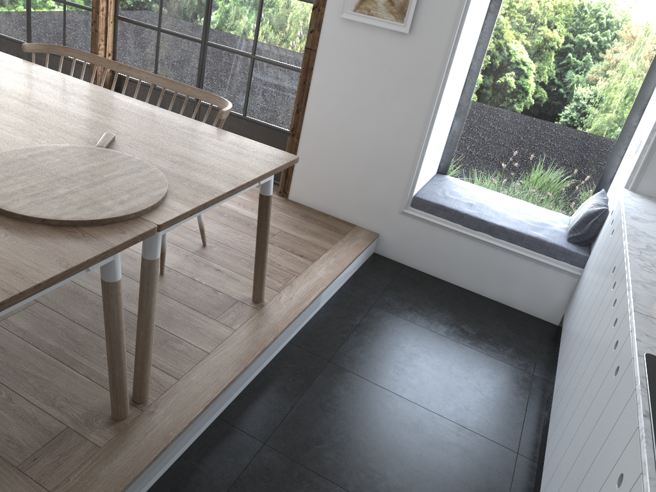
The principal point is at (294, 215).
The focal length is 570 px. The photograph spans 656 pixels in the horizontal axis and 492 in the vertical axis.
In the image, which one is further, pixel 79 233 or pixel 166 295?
pixel 166 295

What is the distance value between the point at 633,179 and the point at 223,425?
235 cm

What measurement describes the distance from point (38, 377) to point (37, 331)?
266mm

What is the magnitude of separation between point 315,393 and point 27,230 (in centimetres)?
142

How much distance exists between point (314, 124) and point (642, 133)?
6.07 feet

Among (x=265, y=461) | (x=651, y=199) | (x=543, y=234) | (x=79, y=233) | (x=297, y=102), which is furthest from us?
(x=297, y=102)

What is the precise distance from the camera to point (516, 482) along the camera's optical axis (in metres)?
2.20

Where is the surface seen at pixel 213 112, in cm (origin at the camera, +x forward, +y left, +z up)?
(415, 61, 76)

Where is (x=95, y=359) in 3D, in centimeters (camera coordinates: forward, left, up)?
(219, 77, -56)

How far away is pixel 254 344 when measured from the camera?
2.44 m

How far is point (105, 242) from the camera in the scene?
155 cm

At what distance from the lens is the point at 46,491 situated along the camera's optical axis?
1.67 metres

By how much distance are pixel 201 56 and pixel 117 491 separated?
10.0 feet

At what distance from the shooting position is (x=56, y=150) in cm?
200

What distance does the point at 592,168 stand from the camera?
3.52 m

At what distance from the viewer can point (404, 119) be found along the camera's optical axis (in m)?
3.36

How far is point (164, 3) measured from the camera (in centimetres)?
406

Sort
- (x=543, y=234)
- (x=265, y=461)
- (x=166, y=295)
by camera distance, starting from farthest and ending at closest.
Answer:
(x=543, y=234) → (x=166, y=295) → (x=265, y=461)

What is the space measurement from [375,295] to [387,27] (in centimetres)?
153

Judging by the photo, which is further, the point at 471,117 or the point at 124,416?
the point at 471,117

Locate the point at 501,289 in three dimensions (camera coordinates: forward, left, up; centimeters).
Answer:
(341, -124, -44)

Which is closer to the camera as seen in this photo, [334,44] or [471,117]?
[334,44]

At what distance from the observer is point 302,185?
3.83 m
